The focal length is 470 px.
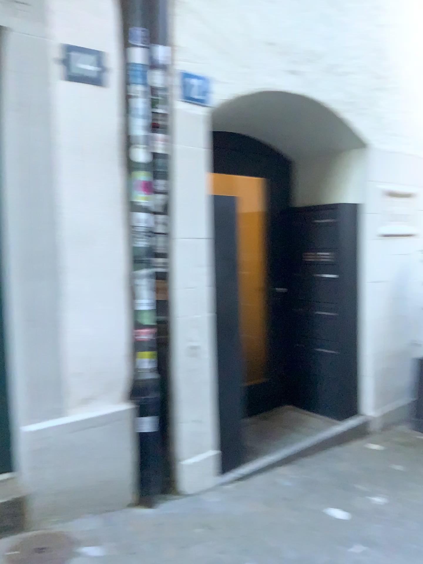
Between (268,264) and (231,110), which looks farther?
(268,264)

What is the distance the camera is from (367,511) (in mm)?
2557

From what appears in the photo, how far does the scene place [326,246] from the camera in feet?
12.7

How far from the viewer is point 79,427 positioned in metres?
2.27

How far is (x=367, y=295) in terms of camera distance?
368cm

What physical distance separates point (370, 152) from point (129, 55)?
212 cm

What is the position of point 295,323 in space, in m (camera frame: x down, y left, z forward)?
(0.39, -0.68, 3.79)

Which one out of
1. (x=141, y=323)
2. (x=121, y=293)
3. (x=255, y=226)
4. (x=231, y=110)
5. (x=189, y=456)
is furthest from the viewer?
(x=231, y=110)

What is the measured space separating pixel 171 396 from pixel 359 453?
5.39 feet

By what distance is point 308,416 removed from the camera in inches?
150

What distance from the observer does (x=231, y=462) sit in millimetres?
2859

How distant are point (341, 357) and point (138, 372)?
2.02 m

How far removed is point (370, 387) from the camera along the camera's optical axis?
378 cm

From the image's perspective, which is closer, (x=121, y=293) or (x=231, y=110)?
(x=121, y=293)

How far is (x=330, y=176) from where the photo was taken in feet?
12.6

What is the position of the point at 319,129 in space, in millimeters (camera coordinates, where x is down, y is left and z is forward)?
(-1099, -820, 3541)

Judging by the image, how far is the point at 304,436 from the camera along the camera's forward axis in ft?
11.2

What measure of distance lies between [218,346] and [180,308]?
32 cm

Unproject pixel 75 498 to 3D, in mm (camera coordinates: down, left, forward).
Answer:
(1069, 653, 2262)

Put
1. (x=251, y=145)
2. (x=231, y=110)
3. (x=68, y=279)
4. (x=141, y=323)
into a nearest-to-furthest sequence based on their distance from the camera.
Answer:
(x=68, y=279) < (x=141, y=323) < (x=231, y=110) < (x=251, y=145)

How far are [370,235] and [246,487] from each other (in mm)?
2096

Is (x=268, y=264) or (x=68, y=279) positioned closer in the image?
(x=68, y=279)

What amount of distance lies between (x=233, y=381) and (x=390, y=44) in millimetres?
2745
